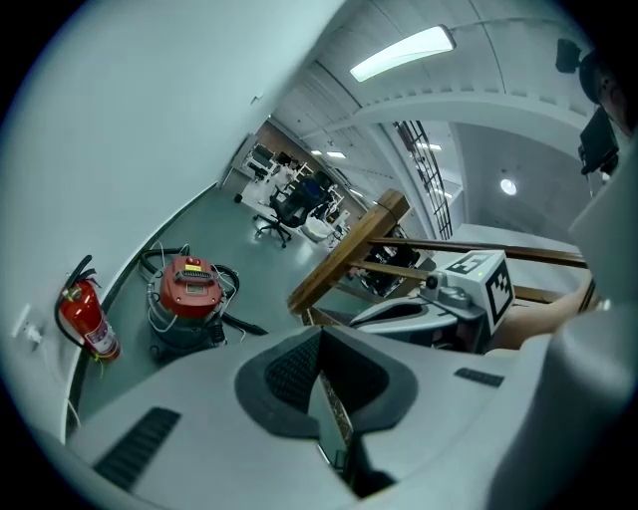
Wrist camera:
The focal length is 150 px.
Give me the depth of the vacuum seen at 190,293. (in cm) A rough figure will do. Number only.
40
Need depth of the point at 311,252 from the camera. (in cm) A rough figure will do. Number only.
282
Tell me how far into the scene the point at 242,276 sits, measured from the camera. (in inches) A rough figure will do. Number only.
48
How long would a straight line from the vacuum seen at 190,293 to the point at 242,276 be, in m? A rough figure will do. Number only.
0.85
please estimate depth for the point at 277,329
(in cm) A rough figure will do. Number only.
105
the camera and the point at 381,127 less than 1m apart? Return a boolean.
False
